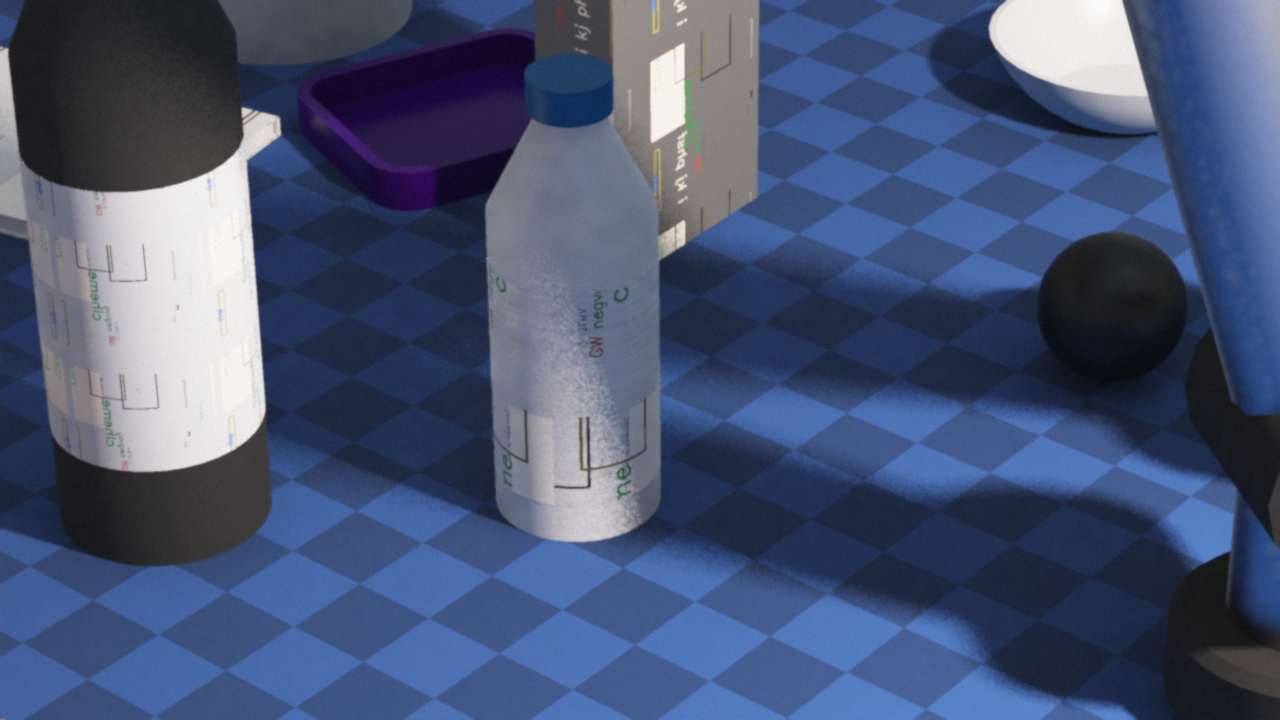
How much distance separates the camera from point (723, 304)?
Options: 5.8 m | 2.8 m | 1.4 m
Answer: 1.4 m
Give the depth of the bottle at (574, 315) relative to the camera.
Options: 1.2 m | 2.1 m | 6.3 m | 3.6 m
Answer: 1.2 m
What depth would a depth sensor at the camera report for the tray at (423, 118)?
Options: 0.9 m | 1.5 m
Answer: 1.5 m
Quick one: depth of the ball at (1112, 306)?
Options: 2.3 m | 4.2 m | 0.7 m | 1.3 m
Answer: 1.3 m
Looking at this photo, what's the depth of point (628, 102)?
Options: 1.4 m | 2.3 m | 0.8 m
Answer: 1.4 m
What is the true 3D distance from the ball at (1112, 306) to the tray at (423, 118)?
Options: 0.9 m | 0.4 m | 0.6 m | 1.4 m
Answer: 0.4 m
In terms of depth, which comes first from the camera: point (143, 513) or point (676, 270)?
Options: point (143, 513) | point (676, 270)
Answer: point (143, 513)
